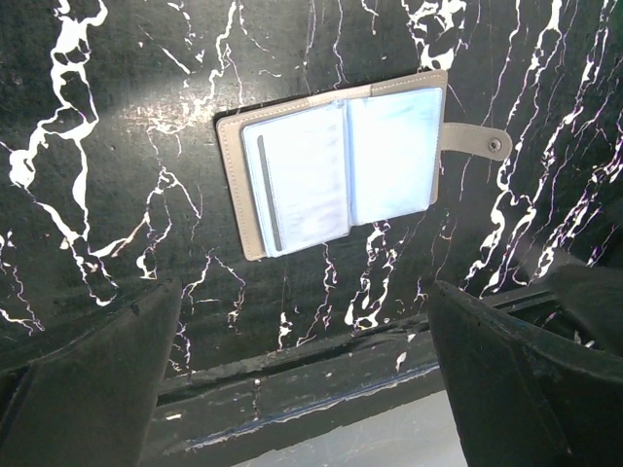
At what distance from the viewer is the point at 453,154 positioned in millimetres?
335

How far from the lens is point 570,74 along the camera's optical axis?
13.54 inches

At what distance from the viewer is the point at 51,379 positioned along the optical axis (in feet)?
0.250

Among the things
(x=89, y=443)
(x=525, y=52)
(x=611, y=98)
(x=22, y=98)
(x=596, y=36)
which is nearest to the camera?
(x=89, y=443)

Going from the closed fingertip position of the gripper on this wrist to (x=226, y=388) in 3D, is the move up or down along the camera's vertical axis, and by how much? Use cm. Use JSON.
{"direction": "down", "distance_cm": 11.9}

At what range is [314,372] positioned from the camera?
0.413m

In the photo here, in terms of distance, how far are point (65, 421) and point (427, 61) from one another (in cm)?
28.2

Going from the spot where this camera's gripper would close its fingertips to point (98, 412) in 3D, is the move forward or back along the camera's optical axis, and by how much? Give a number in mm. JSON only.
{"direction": "back", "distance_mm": 56}

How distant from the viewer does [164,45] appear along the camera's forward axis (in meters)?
0.214

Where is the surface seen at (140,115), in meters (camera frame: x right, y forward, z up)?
(-0.092, 0.225, 0.064)

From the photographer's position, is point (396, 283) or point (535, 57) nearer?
point (535, 57)

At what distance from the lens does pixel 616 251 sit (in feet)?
1.732

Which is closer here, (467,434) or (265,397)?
(467,434)

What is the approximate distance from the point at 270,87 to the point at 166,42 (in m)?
0.061

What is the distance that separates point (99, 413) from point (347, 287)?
281 millimetres

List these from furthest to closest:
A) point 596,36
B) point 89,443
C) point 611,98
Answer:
1. point 611,98
2. point 596,36
3. point 89,443

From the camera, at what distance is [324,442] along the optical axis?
482 millimetres

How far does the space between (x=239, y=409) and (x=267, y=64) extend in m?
0.307

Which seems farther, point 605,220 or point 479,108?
point 605,220

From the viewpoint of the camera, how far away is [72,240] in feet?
0.804

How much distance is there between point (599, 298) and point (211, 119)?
21.2cm

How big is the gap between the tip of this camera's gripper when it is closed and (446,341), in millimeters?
51

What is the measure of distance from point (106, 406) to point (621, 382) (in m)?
0.102

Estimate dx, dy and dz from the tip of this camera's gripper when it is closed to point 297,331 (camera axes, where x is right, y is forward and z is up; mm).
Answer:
(-9, 218, -66)

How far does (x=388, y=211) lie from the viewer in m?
0.316

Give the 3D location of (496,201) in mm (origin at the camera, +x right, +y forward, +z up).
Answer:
(171, 389, 29)

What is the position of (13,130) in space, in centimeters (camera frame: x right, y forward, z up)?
(-14.7, 20.5, 5.1)
